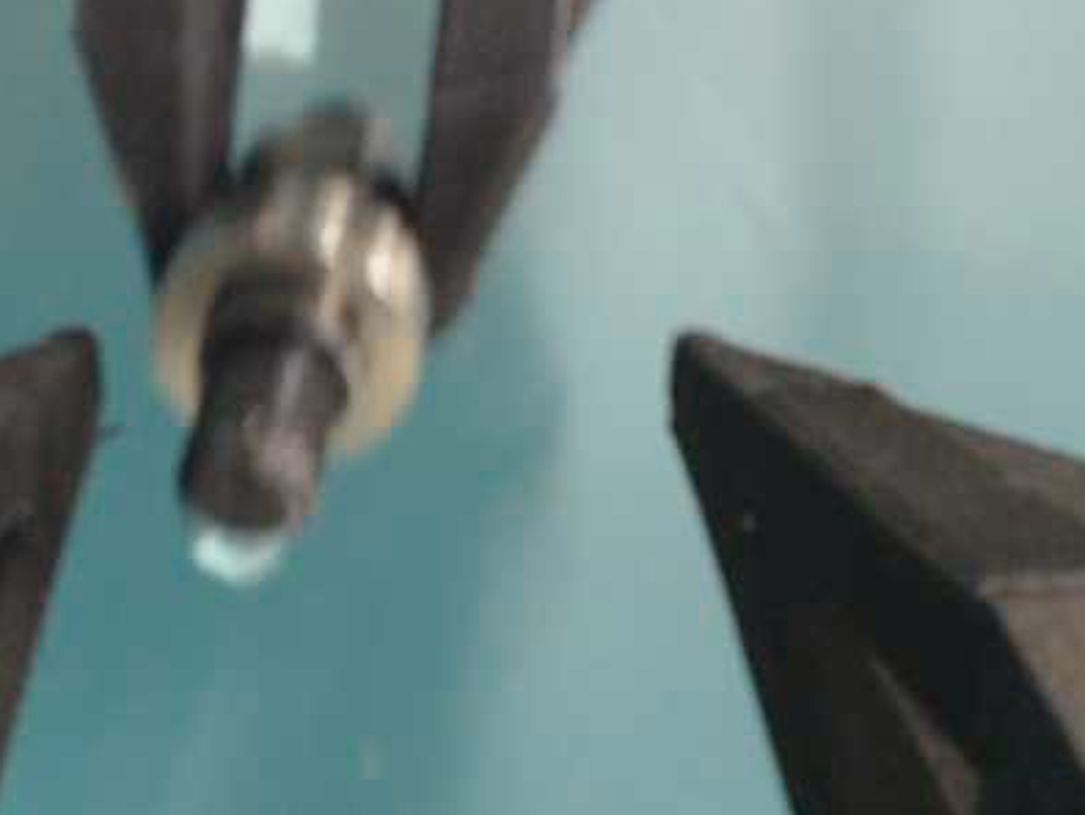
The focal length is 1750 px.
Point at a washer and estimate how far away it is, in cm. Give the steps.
Location: (378, 298)
Endpoints: (167, 276), (429, 327)
Apparent size = sqrt((429 - 167)^2 + (327 - 276)^2) = 267 px
Real size: about 1.6 cm
Depth = focal length * real size / apparent size = 1750 * 1.6 / 267 = 10.5 cm
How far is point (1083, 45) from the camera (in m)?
0.232
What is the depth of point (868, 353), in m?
0.211
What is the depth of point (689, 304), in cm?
21.1
